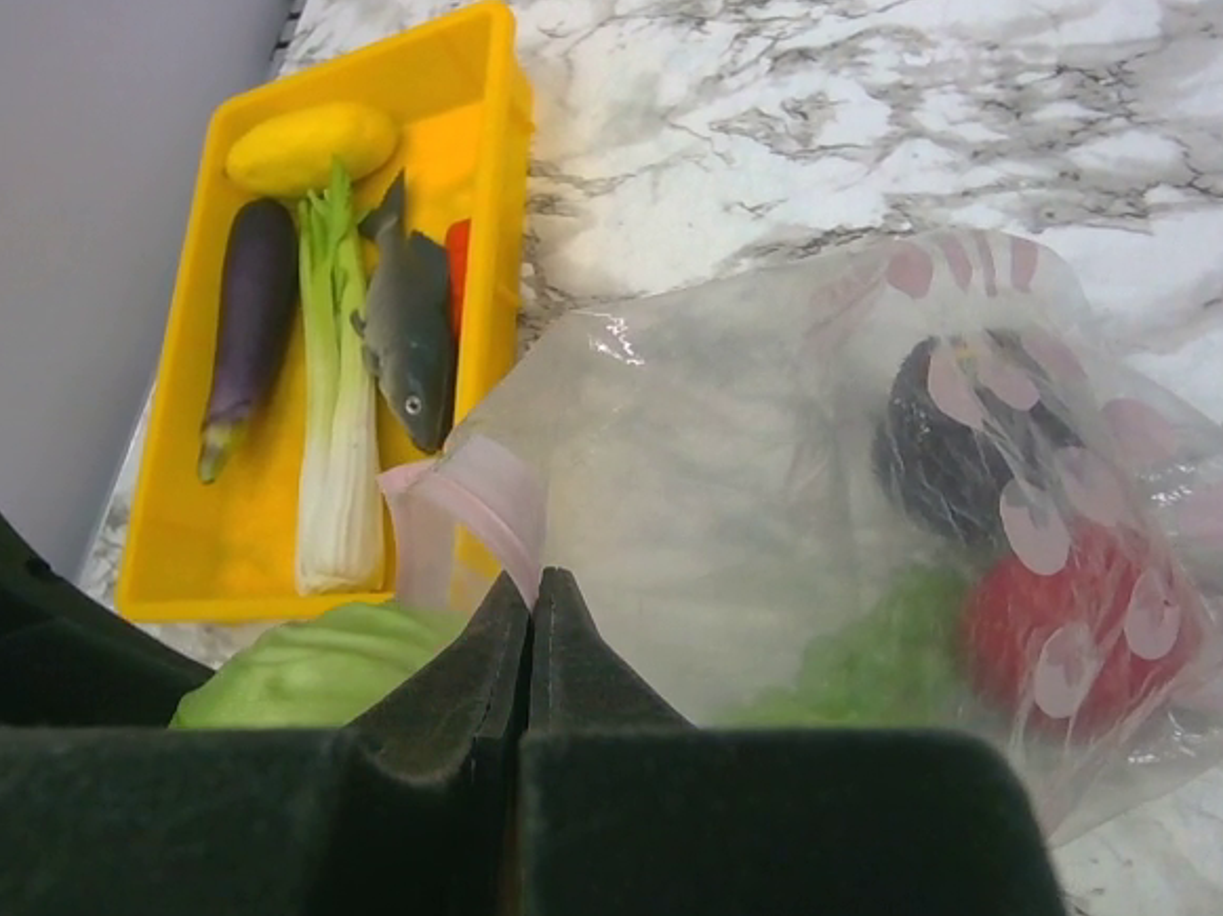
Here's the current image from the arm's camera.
Query: how wide would u say the purple aubergine at (257,302) is
Give it in inches. Digits only.
Result: 1.7
Query: How distant is the purple aubergine at (257,302) from the grey toy fish at (407,333)? Give it in inches. Digits only.
Result: 5.6
Query: Seen from the camera, which is farther off, the purple aubergine at (257,302) or the grey toy fish at (407,333)?
Result: purple aubergine
